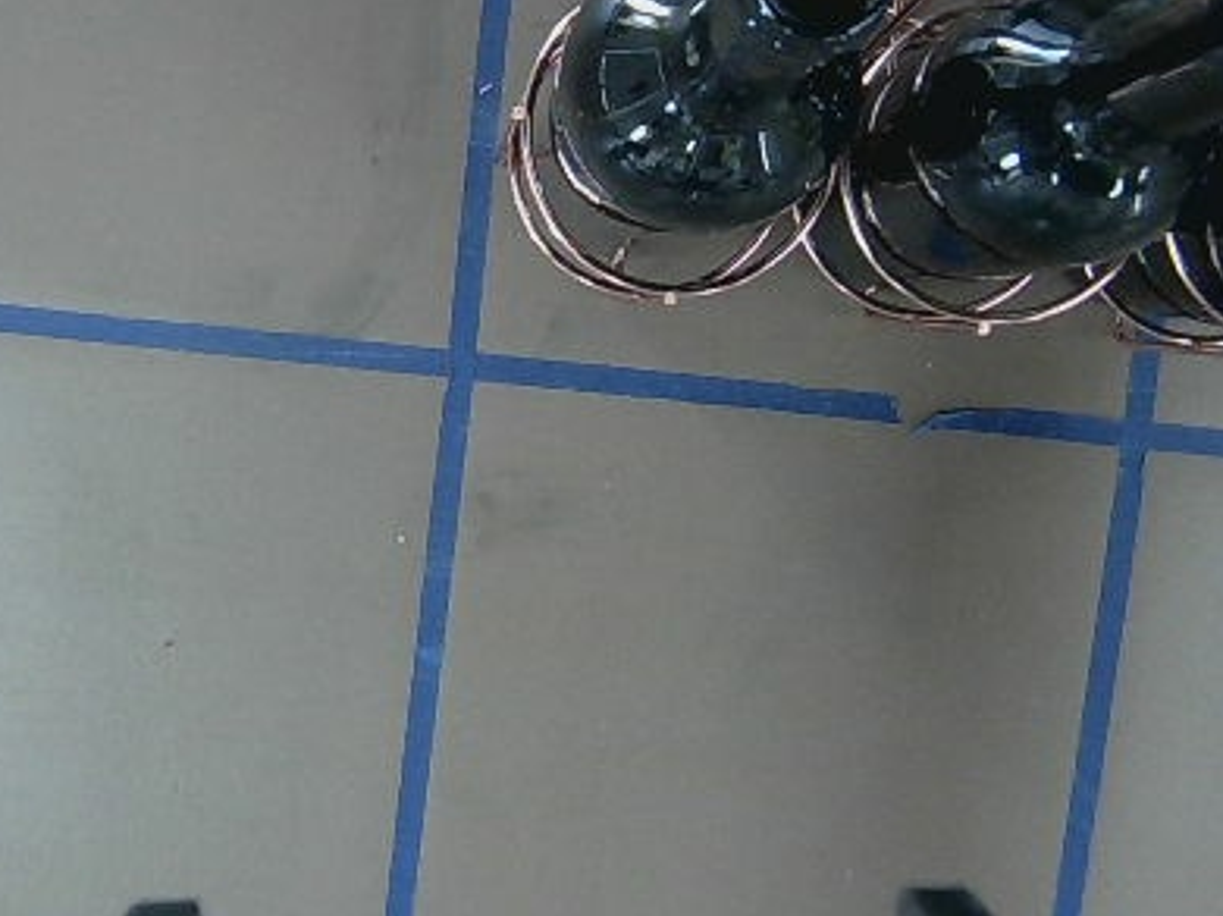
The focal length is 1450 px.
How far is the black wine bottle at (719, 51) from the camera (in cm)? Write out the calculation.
Physical size: about 6.8 cm
Edges: (578, 9), (857, 93)
Size in pixels = sqrt((857 - 578)^2 + (93 - 9)^2) = 291 px
Depth = focal length * physical size / size in pixels = 1450 * 6.8 / 291 = 33.9 cm
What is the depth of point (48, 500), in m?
0.514
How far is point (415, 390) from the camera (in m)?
0.510
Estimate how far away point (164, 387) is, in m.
0.511
